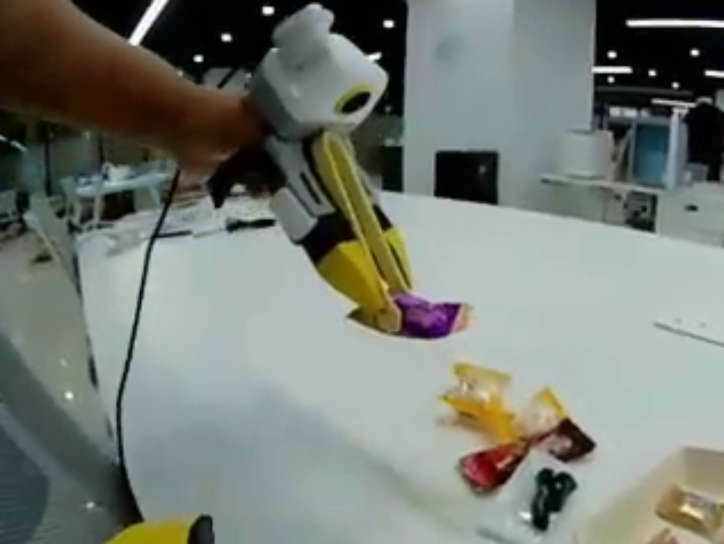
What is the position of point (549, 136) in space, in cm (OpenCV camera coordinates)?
(123.0, -95.4, 302.8)

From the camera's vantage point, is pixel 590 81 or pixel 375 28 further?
pixel 375 28

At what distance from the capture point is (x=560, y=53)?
2960 mm

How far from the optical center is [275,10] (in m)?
5.029

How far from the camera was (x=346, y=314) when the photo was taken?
630mm

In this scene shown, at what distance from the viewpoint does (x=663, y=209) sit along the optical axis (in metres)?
2.110

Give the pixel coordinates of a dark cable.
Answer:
(124,378)

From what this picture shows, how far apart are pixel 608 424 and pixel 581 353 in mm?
141

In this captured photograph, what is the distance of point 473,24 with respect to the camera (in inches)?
115.00

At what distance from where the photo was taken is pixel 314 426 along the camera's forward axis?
38.1cm

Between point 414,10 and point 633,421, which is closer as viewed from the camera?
point 633,421

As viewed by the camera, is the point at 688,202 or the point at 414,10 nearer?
the point at 688,202

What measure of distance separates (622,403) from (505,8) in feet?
9.973

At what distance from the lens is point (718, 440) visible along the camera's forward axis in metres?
0.286

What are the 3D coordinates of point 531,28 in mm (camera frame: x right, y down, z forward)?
(1006, -1639, 2764)

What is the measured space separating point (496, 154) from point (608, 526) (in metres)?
2.881

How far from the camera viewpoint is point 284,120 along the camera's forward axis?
0.996 ft

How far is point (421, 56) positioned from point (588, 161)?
1.545m
